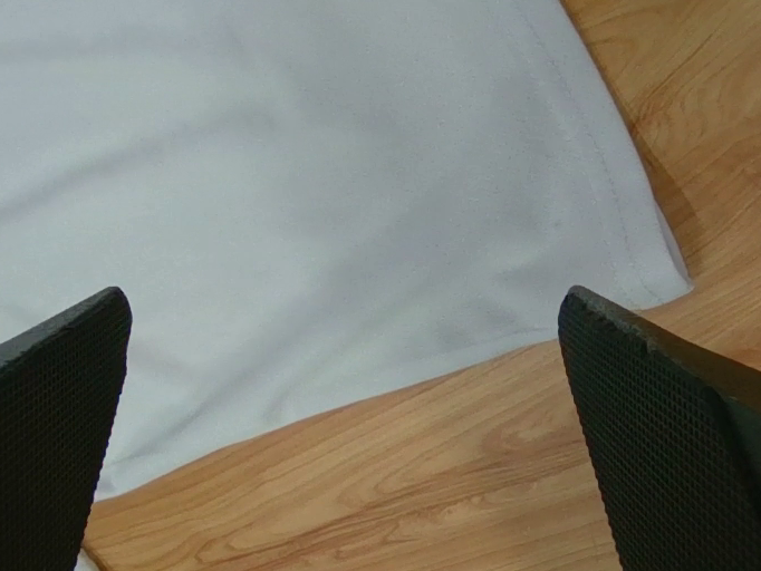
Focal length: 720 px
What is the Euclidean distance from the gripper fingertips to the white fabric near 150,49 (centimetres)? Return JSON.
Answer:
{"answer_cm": 18.1}
